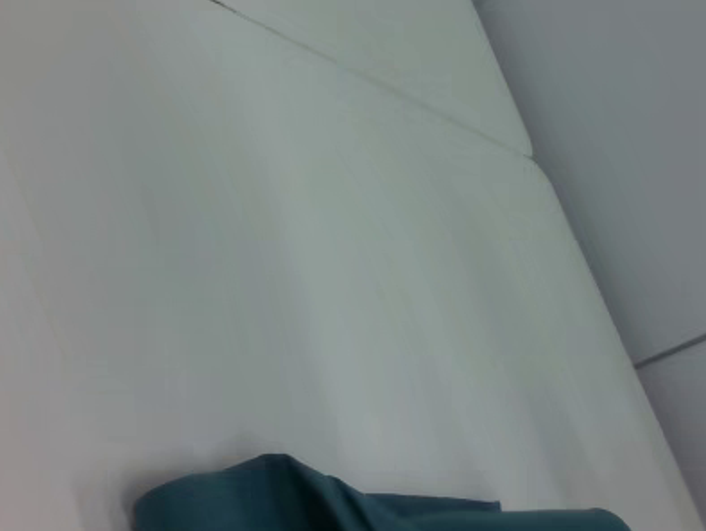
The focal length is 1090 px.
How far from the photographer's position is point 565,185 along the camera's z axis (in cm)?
100.7

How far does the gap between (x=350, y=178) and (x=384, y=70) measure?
15.6 centimetres

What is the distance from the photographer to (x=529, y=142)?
103.1cm

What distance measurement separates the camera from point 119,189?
1.444 ft

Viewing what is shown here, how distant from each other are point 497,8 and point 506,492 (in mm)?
585

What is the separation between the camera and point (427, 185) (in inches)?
28.68

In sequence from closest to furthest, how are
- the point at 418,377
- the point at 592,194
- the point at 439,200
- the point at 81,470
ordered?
1. the point at 81,470
2. the point at 418,377
3. the point at 439,200
4. the point at 592,194

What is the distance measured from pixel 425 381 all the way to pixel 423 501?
0.085 meters

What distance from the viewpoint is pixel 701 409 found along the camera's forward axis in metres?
0.933

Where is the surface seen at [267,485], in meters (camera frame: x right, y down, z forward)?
(-0.032, 0.081, 0.407)

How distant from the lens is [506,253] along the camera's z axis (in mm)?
797

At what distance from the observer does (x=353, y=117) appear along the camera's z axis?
26.73 inches

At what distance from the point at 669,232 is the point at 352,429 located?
53.7 cm

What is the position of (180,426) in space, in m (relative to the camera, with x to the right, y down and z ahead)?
(-0.064, 0.059, 0.406)

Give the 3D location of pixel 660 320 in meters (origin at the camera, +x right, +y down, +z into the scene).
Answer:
(0.265, 0.047, 0.956)

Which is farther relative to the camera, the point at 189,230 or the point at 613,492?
the point at 613,492

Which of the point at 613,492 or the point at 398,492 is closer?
the point at 398,492

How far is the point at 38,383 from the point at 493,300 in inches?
16.69

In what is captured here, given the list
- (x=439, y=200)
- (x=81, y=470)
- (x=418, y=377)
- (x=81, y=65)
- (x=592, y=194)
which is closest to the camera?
(x=81, y=470)

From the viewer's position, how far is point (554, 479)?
2.223ft

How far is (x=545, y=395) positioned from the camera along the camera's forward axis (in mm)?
730

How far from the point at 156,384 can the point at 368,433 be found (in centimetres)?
14.3
